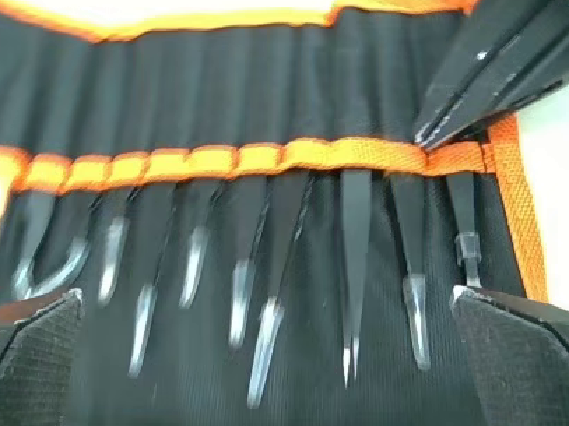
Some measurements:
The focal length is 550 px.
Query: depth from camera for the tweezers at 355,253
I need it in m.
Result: 0.167 m.
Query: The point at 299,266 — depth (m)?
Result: 0.167 m.
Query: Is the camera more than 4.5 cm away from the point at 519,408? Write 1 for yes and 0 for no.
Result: 1
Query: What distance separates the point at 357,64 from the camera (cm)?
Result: 19.5 cm.
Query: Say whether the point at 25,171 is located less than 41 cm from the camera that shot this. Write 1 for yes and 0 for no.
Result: 1
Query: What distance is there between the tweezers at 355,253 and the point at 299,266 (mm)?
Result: 17 mm.
